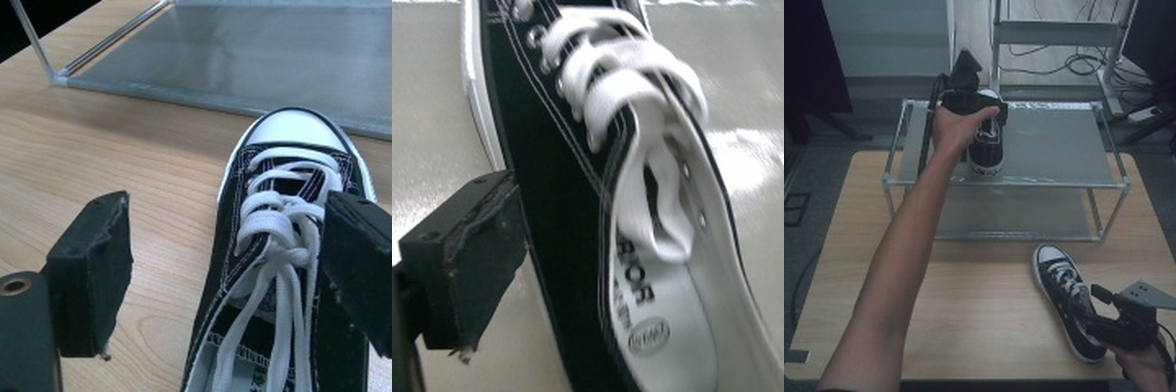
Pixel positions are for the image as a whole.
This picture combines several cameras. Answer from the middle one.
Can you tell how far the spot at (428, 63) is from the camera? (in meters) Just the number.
0.251
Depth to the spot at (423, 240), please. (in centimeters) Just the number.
7.1
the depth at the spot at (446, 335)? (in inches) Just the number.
3.0
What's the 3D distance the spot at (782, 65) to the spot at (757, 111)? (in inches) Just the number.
2.4
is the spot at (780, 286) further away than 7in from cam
Yep
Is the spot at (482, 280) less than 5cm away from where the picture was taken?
Nope
